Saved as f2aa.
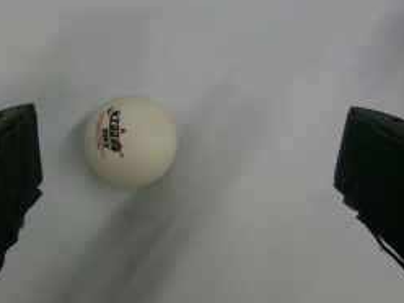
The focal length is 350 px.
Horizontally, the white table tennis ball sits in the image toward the left.
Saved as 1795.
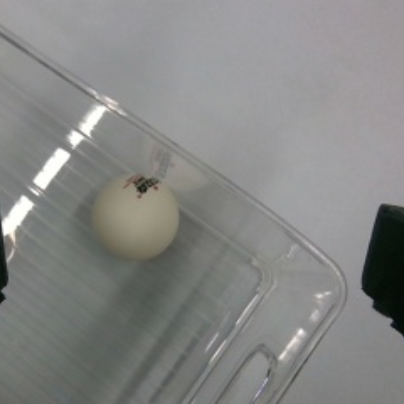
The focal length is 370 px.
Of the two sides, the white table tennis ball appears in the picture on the left.
